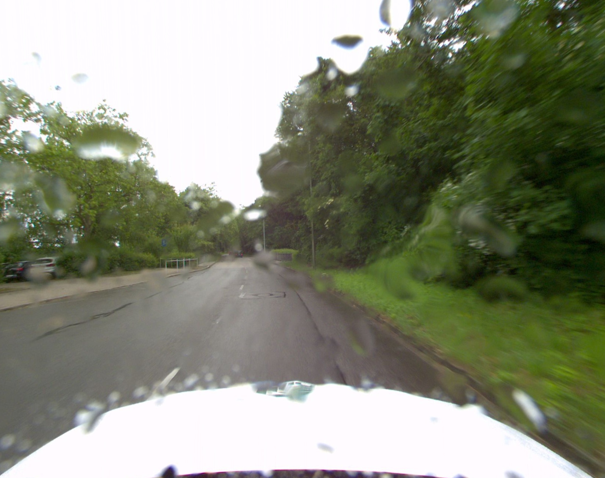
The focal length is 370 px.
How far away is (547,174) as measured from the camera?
6887 mm

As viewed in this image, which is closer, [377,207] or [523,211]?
[523,211]

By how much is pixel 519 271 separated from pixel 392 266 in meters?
7.64

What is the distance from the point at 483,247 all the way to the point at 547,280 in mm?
1527

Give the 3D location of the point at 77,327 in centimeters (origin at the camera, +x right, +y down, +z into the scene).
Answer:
(-500, 192, 775)

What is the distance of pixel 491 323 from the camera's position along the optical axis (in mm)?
5706

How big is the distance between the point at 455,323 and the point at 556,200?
2.78m

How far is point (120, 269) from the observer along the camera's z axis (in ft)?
89.2

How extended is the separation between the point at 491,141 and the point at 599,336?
3.24 metres

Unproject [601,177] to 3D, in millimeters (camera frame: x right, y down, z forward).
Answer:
(4701, -952, 6102)

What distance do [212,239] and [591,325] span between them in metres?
63.5

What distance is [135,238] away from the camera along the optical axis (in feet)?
110

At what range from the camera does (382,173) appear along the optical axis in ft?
50.4

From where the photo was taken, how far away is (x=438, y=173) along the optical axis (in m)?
14.6

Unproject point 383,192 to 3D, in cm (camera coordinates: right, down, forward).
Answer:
(377, -215, 1760)

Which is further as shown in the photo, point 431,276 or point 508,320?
point 431,276

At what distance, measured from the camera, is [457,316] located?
614cm

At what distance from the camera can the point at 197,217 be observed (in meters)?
63.2

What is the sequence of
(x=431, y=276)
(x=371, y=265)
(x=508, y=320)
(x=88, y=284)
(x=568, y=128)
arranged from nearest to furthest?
(x=508, y=320) → (x=568, y=128) → (x=431, y=276) → (x=371, y=265) → (x=88, y=284)

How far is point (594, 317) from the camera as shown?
544 centimetres

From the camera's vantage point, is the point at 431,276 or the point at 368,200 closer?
the point at 431,276

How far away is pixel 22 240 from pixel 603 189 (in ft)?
128

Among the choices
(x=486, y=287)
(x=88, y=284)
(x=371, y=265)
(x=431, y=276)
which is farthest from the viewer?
(x=88, y=284)
